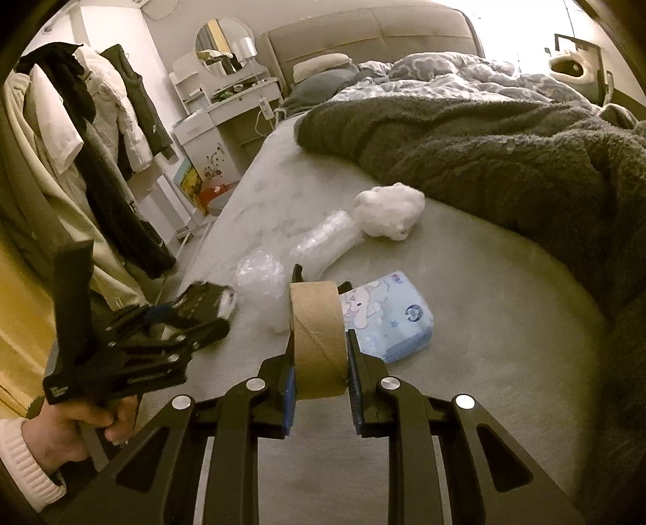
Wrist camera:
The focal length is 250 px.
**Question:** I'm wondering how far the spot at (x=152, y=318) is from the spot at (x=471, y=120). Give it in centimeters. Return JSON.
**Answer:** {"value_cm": 43.4}

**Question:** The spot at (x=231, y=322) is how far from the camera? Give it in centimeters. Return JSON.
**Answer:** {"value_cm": 21.3}

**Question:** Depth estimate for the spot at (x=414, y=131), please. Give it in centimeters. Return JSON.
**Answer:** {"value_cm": 26.5}

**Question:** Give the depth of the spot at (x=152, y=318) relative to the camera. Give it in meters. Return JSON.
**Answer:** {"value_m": 0.197}

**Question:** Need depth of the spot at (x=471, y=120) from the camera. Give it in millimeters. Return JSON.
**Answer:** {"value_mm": 234}

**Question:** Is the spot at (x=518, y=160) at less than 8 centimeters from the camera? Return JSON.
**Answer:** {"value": false}

